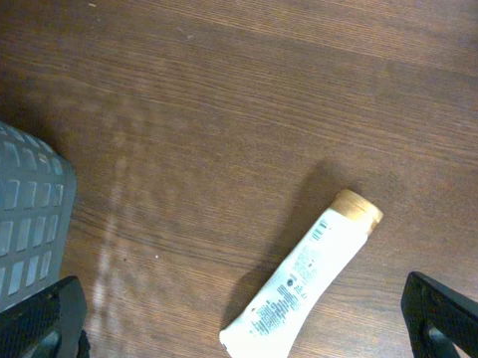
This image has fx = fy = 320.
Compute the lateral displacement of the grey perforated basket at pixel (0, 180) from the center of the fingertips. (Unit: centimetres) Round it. 18 left
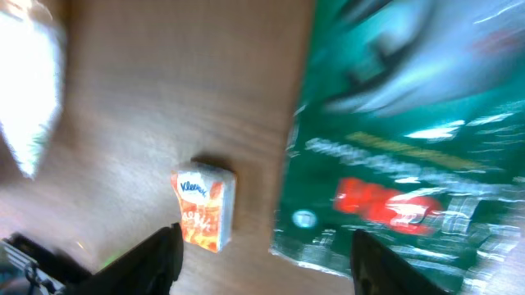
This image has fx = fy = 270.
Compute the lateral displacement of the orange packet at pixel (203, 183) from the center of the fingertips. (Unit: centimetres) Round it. 5 left
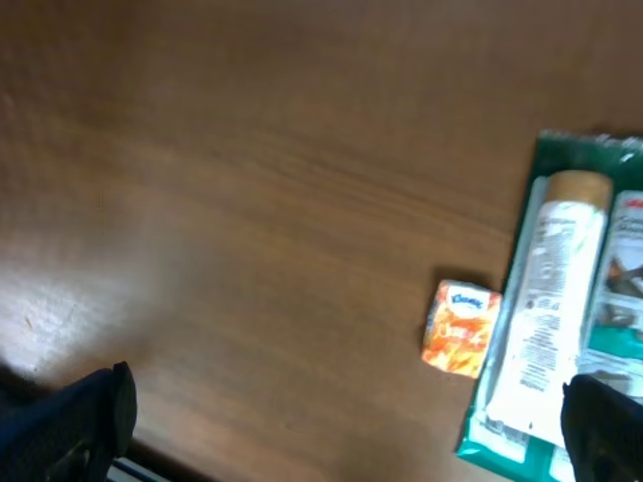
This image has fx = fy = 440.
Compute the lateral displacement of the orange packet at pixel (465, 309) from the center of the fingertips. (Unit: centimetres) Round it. 11 right
